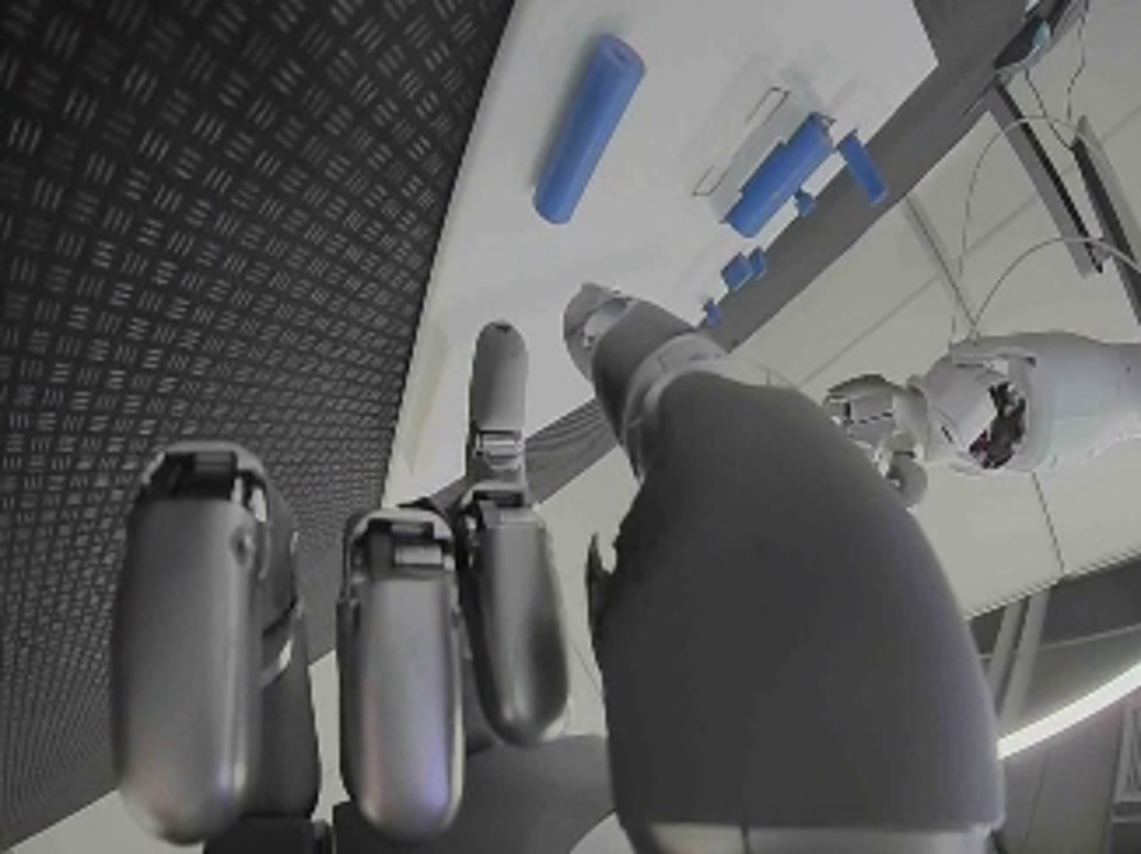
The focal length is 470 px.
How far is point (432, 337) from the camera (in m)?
0.182
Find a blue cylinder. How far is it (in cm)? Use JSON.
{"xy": [614, 68], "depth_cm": 10.0}
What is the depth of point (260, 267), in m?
0.102
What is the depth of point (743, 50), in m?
0.138
